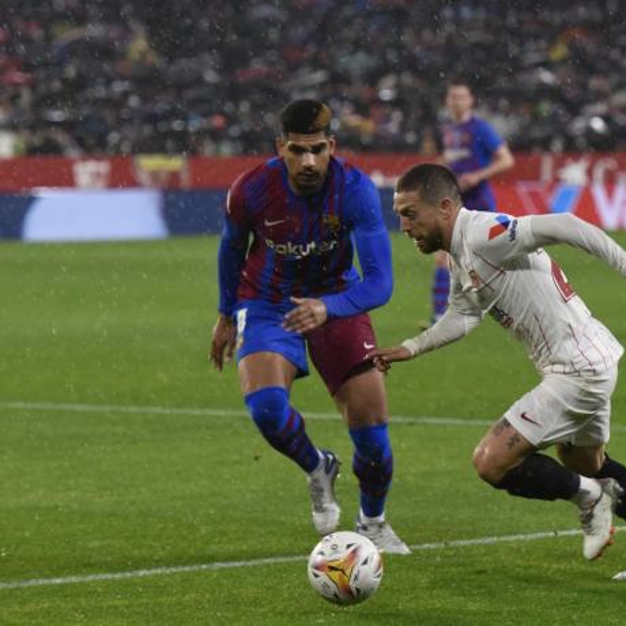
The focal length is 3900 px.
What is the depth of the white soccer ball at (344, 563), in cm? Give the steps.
Edges: (306, 568), (383, 568)
Physical size ~ 27.3 cm
Size in the image = 383 - 306 = 77 px
Distance = focal length * physical size / size in the image = 3900 * 27.3 / 77 = 1382.7 cm
